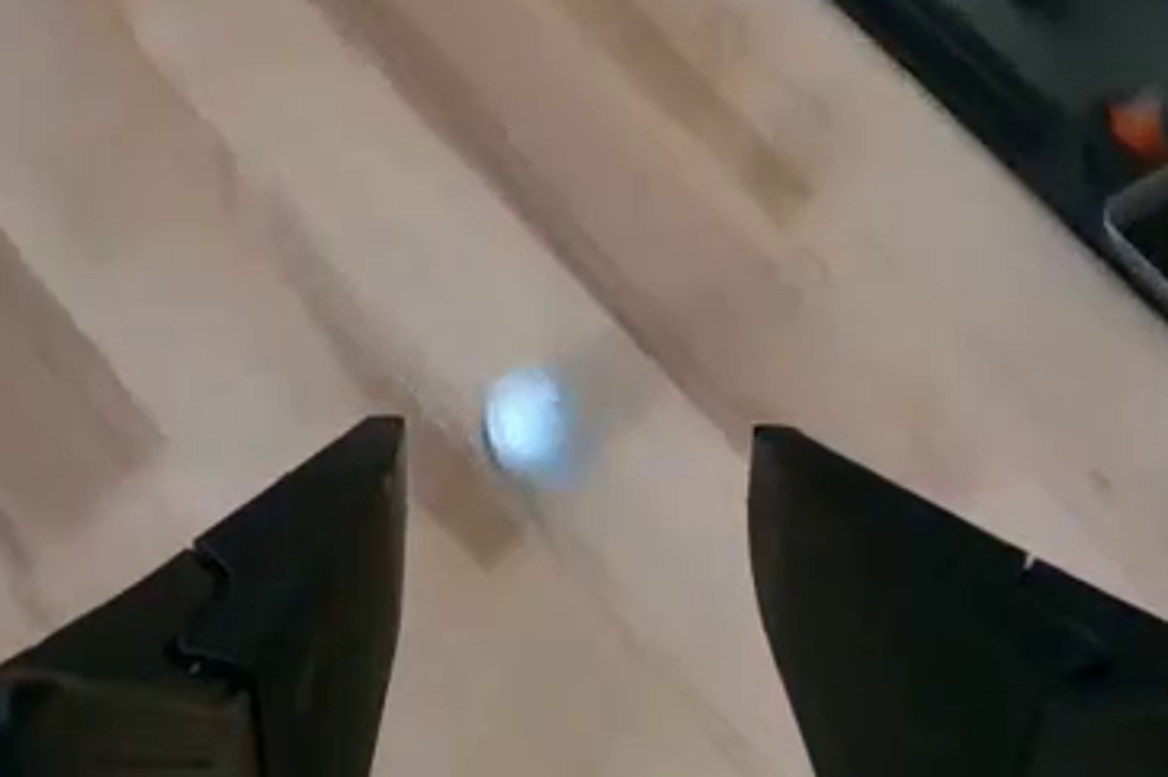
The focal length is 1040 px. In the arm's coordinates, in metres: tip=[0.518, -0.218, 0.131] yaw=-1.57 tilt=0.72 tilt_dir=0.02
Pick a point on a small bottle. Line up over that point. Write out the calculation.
Small bottle: pixel (524, 422)
Going straight down, the gripper lands at: (563, 583)
Gap right in the picture ≈ -0.008 m
Gap up in the picture ≈ 0.023 m
Picture right, in the arm's axes = (cos(yaw), sin(yaw)) = (cos(-1.57), sin(-1.57)) = (0.001, -1.000)
Picture up, in the arm's axes = (-sin(yaw), cos(yaw)) = (1.000, 0.001)
Move = gap right · picture right + gap up · picture up = -0.008 · (0.001, -1.000) + 0.023 · (1.000, 0.001) = (0.023, 0.008) m
Goal = tip + move = (0.518, -0.218) + (0.023, 0.008) = (0.541, -0.210) m
Length of the move = √(0.023² + 0.008²) = 0.024 m
Lined up before moving (within 0.02 m)? 0.024 ≥ 0.02, so no
